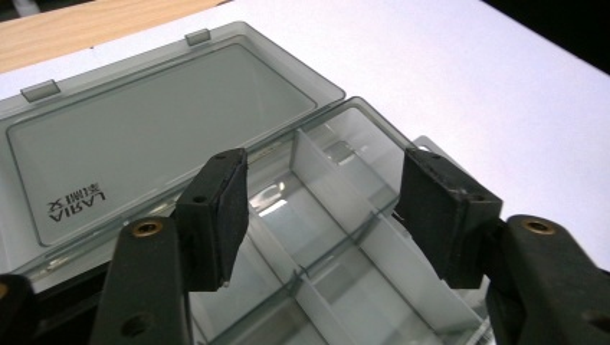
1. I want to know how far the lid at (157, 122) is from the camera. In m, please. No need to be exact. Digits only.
0.21
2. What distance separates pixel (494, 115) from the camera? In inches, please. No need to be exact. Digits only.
10
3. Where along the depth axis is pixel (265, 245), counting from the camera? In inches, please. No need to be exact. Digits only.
6
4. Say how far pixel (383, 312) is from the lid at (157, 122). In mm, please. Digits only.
183
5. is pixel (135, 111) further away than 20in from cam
No.
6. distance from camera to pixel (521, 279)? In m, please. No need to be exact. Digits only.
0.06
